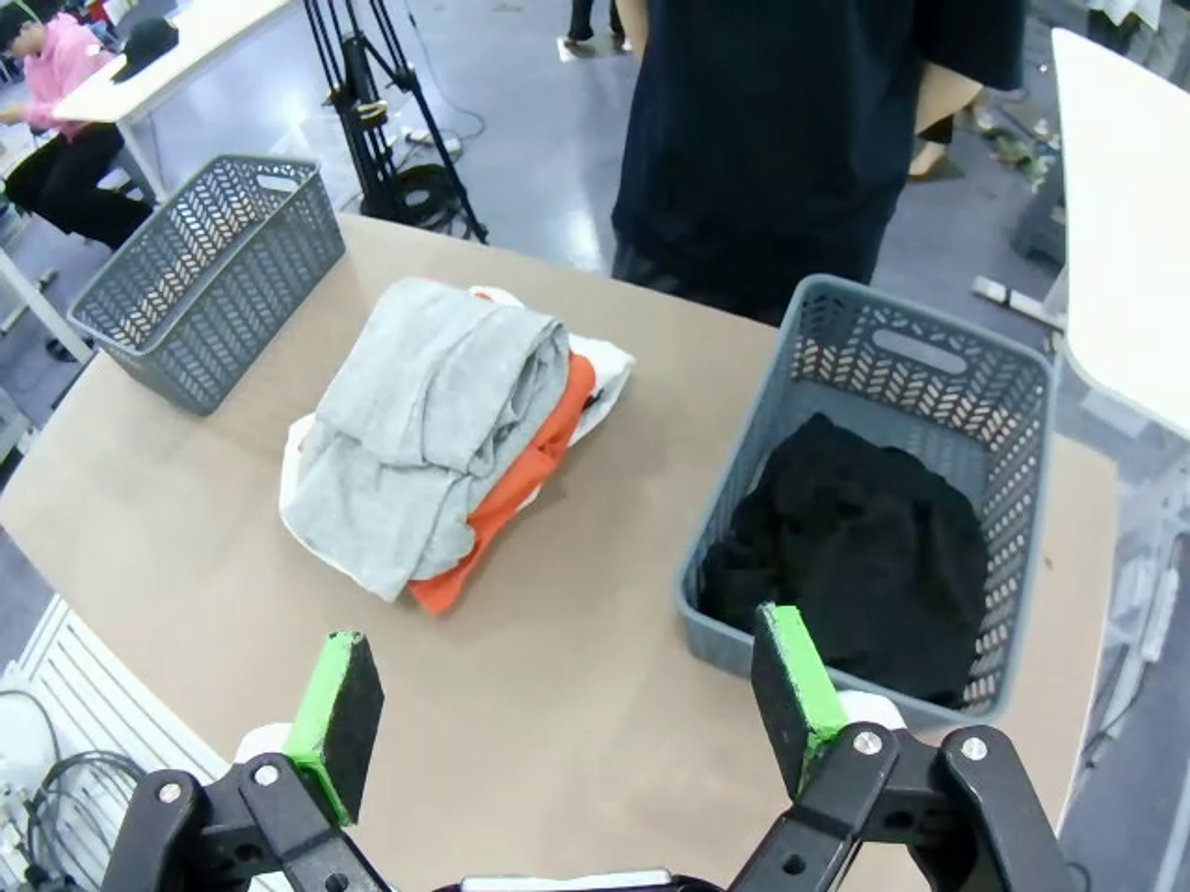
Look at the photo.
How far does the camera sit from the black garment at <852, 534> (millimetres)? A rough figure will do.
The camera is 463mm from the black garment at <852, 534>.

Could you work out the distance between the grey basket at <192, 326> and the black garment at <852, 534> (millimetres)? A rough figure will do.
Best guess: 634mm.

Tell me the distance from the viewpoint to the grey basket at <192, 326>. Give it in millimetres. A rough figure will do.
591mm, roughly.

Need to know how long the light grey soft garment at <449, 385> is before moving on. Give it in millimetres. A rough figure will do.
Maybe 240mm.

